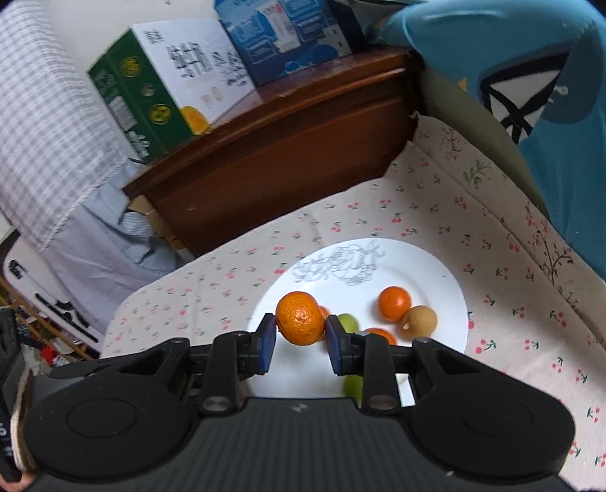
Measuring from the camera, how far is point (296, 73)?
0.472 meters

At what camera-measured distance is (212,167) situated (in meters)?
0.395

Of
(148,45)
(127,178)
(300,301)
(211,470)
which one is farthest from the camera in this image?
(127,178)

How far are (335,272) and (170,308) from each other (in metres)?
0.260

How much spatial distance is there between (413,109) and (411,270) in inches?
9.07

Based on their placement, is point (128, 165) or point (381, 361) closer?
point (381, 361)

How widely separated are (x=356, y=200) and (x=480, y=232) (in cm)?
17.9

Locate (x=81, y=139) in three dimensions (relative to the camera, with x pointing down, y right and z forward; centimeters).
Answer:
(-28.5, -53.9, 49.7)

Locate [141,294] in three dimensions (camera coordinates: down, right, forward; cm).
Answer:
(7.1, -28.7, 45.4)

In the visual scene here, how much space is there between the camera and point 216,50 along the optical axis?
423mm

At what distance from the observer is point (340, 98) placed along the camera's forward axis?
1.063 ft

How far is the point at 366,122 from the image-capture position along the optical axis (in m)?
0.346

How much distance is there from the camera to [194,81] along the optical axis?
0.355 meters

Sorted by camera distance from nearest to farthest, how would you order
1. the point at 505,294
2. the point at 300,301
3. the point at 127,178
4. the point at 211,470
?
the point at 211,470
the point at 300,301
the point at 505,294
the point at 127,178

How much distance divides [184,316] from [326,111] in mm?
340

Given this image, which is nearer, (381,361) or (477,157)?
(381,361)

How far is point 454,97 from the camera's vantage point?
0.746 feet

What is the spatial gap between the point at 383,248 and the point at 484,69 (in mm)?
203

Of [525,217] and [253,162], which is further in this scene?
[253,162]

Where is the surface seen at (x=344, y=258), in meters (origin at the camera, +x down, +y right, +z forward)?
(0.003, 0.049, 0.303)

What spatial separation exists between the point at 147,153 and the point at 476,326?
0.470 m

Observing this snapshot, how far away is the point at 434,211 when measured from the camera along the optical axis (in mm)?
299

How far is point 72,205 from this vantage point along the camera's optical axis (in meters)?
0.502
